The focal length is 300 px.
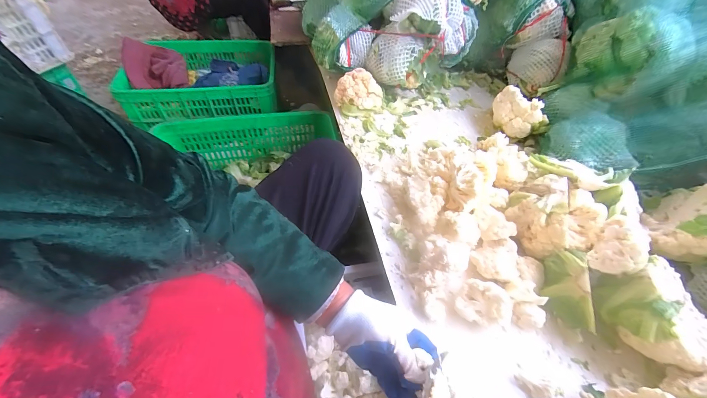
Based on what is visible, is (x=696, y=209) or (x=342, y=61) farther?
(x=342, y=61)

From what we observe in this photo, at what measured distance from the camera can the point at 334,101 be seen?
2.686ft

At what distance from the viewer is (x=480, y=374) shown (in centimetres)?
46.3

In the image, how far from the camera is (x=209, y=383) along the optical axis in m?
0.22

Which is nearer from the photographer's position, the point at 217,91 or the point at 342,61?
the point at 342,61

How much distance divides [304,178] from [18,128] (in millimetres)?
364

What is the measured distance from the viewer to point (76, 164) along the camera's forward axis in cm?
18.5

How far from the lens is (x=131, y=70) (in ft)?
3.47

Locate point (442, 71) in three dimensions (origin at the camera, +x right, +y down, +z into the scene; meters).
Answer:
(0.277, -0.398, 0.926)

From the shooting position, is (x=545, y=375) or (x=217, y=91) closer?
(x=545, y=375)

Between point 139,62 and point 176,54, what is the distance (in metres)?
0.13

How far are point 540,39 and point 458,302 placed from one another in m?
0.77

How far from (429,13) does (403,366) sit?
2.421 ft

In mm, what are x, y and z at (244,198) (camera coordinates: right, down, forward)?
(-140, -1, 382)

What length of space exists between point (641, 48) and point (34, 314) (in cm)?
94.2

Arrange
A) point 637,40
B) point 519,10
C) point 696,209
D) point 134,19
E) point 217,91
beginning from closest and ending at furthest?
point 696,209 < point 637,40 < point 519,10 < point 217,91 < point 134,19

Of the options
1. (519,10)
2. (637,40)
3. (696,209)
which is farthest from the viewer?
(519,10)

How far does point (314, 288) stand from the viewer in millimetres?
356

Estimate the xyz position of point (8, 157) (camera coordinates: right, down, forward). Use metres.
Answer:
(-0.181, -0.022, 0.156)

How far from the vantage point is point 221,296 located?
0.25 meters

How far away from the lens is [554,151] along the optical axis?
672 mm

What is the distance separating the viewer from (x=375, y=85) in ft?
2.60

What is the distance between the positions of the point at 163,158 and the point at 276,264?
0.16 metres
